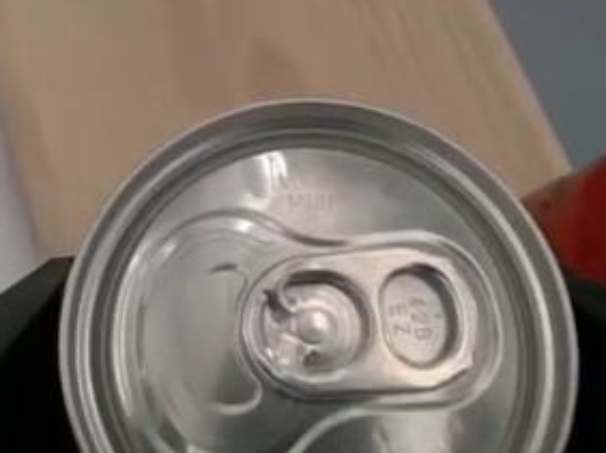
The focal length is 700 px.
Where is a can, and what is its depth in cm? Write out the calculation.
Pixel: (316, 344)
Endpoints: (61, 334), (574, 334)
Size in the image = 574 − 61 = 513 px
Physical size ≈ 5.7 cm
Distance from the camera = focal length × physical size / size in the image = 700 × 5.7 / 513 = 7.8 cm
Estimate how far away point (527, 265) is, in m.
0.082
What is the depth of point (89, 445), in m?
0.072
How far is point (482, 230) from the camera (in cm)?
8.4
